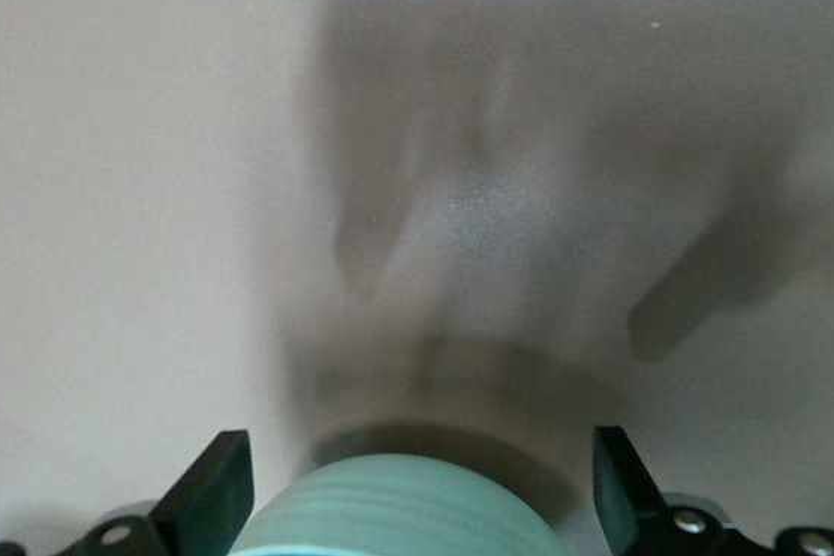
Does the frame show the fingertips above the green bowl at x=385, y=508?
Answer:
Yes.
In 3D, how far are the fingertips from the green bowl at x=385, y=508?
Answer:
Approx. 23 millimeters.
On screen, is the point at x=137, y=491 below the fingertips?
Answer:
Yes.
